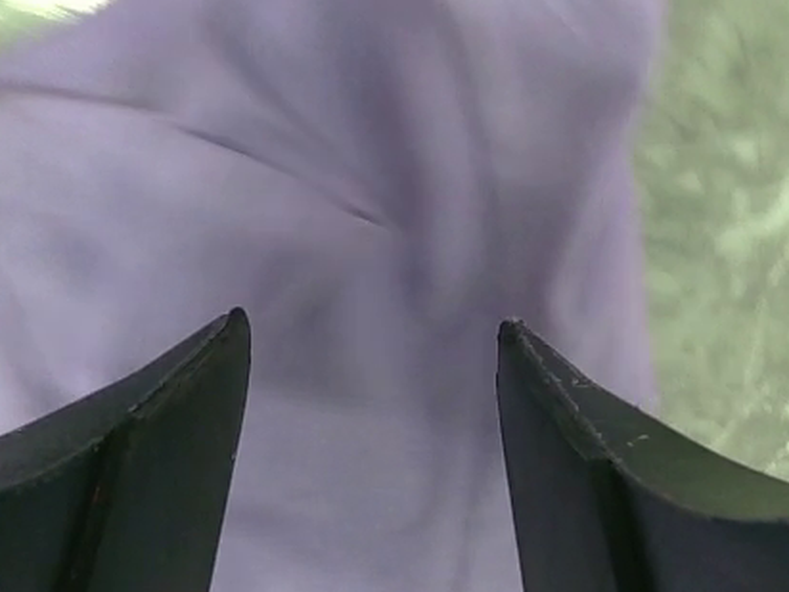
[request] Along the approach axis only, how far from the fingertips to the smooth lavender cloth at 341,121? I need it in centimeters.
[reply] I'd say 5.6 cm.
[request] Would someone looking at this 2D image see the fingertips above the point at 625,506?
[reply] Yes.
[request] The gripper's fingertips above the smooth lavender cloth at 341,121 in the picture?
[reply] No.
